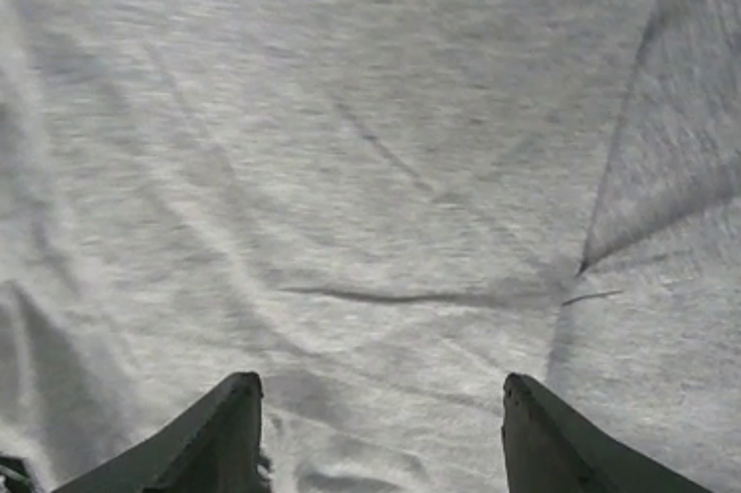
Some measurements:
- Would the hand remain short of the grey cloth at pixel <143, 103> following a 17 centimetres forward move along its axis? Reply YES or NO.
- NO
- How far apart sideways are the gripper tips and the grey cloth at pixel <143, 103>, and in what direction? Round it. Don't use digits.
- seven centimetres left
